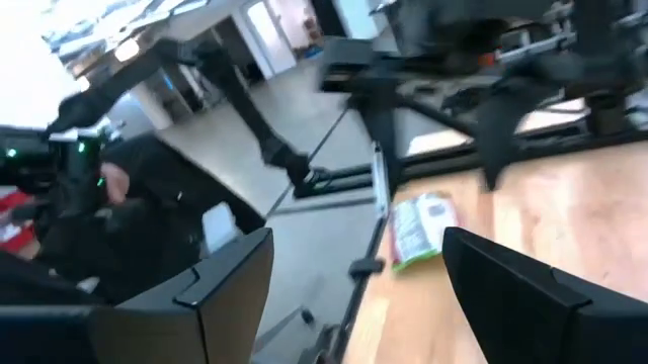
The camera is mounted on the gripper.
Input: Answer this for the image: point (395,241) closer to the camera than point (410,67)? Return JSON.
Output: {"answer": false}
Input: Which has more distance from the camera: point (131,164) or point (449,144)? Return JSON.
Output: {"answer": "point (131,164)"}
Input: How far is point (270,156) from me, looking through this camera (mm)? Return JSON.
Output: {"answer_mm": 777}
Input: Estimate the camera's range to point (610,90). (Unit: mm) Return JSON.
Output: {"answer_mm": 473}
